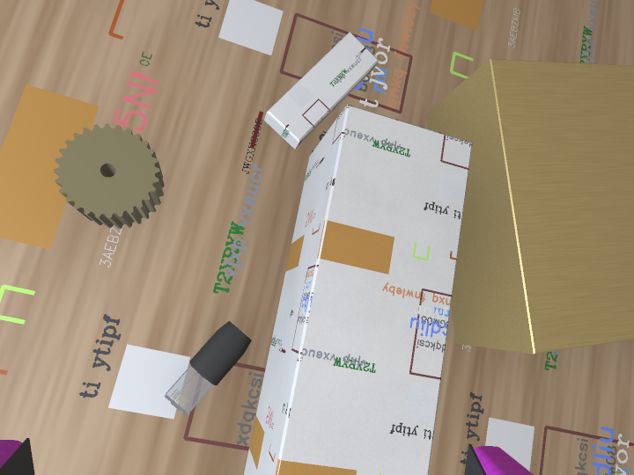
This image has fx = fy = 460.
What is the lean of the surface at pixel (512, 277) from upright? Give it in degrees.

0

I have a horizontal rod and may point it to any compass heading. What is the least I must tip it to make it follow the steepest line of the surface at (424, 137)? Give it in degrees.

0

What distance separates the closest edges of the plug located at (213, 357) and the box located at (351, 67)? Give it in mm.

84

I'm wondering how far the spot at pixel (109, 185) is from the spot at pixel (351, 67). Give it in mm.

121

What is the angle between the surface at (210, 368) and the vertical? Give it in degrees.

89

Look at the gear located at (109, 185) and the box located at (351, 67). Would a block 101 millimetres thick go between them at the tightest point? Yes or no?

No.

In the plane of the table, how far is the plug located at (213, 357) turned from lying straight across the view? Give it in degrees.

49

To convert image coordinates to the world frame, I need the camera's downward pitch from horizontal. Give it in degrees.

74

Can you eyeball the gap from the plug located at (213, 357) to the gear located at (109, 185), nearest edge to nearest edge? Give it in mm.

55

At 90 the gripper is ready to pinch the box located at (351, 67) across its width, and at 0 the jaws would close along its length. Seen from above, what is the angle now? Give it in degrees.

50

